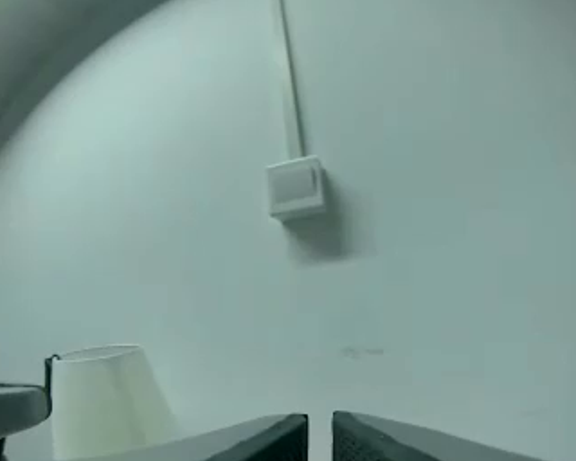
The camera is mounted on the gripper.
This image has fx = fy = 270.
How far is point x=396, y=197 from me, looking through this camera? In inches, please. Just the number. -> 15.9
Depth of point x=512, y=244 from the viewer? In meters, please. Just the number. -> 0.326
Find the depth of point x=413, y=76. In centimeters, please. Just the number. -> 43.8
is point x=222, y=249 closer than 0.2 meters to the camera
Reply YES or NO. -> NO.
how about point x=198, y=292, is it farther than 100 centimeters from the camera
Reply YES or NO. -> NO.
